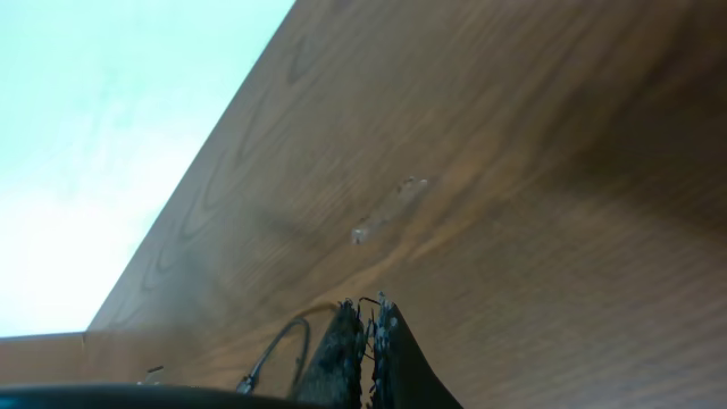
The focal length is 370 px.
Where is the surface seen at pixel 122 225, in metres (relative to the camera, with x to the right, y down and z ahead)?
(-0.444, 0.043, 0.682)

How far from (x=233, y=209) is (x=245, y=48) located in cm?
20.4

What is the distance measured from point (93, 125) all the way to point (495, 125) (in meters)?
0.519

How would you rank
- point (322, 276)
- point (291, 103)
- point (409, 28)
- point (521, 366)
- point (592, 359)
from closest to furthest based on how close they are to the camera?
point (592, 359), point (521, 366), point (409, 28), point (322, 276), point (291, 103)

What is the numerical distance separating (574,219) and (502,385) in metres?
0.096

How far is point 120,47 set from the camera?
41.6 cm

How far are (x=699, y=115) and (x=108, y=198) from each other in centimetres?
72.7

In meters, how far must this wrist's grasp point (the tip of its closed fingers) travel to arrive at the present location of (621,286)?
0.139

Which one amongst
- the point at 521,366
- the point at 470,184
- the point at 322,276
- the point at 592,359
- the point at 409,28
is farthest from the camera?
the point at 322,276

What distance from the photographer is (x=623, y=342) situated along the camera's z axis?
0.534ft

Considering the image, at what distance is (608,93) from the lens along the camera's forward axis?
18.2 cm

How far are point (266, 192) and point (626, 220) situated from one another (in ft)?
1.081

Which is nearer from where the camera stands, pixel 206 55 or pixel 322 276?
pixel 322 276

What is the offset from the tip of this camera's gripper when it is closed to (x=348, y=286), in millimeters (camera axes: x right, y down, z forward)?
(-9, 32, 199)

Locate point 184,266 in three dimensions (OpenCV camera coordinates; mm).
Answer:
(-262, 96, 549)

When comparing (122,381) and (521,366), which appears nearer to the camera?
(521,366)

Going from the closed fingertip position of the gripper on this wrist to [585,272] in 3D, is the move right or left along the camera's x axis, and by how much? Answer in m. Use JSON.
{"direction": "right", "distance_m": 0.110}

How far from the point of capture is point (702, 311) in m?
0.147

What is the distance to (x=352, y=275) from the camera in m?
0.292

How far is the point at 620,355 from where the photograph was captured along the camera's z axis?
16.3cm

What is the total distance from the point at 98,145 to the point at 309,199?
0.374 m

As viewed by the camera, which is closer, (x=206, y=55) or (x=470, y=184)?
(x=470, y=184)

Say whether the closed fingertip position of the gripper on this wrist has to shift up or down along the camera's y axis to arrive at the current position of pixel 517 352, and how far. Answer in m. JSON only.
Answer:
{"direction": "down", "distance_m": 0.045}

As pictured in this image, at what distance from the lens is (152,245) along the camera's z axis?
67.9cm

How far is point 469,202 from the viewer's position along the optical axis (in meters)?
0.228

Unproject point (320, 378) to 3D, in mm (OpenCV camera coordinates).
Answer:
(-7, 31, 64)

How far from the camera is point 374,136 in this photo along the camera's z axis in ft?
0.979
